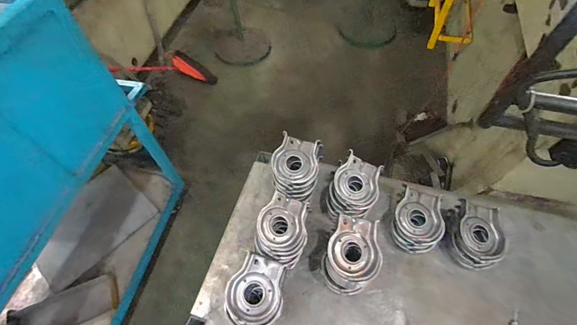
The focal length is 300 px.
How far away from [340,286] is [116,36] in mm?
1861

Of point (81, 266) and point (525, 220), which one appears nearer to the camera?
point (525, 220)

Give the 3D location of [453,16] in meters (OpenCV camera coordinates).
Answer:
(0.947, -0.838, 1.706)

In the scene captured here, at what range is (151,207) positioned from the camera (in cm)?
138.1

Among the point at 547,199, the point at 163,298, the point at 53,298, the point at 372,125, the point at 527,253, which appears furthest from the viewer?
the point at 372,125

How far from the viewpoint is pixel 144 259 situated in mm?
1344

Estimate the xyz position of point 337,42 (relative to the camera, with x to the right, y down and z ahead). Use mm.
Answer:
(352, -857, 2116)

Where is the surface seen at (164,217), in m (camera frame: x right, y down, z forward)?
(-0.589, 0.261, 1.412)

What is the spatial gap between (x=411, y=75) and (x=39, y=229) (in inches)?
71.70

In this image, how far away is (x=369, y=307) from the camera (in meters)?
0.65

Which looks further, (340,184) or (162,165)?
(162,165)

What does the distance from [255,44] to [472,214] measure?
81.28 inches

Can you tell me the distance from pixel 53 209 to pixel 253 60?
6.062 feet

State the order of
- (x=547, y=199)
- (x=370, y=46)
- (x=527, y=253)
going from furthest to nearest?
(x=370, y=46) → (x=547, y=199) → (x=527, y=253)

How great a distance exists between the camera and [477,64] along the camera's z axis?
134.2 cm

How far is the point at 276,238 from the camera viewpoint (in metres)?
0.63

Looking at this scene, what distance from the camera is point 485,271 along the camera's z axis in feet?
2.18

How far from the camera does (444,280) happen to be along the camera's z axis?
671 mm

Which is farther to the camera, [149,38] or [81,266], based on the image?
[149,38]

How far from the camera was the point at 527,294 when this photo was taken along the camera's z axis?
2.110 ft

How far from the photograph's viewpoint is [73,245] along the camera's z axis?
4.305ft

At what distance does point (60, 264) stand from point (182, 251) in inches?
19.87

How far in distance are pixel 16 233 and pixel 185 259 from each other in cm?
87.3
